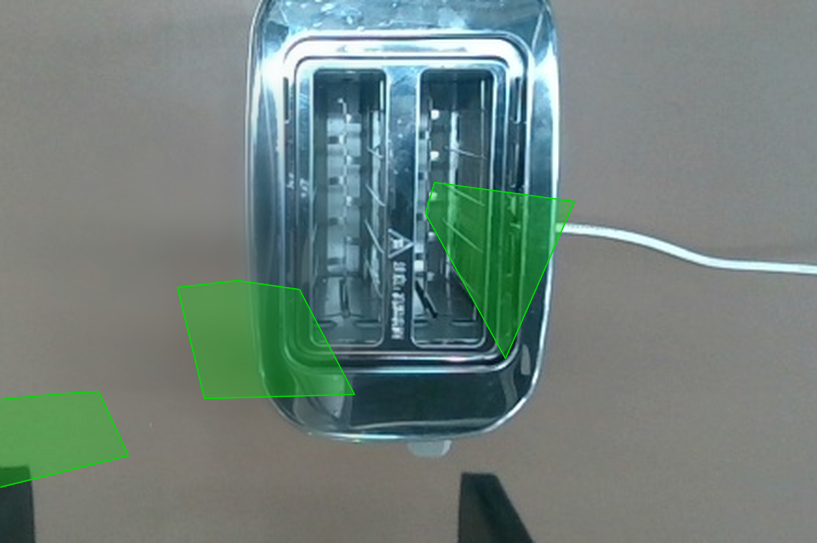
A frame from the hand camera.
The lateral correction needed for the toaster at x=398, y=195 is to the right.
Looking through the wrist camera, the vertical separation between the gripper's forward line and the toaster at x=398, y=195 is 5 cm up.
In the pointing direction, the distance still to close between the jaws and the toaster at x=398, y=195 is 21 cm.
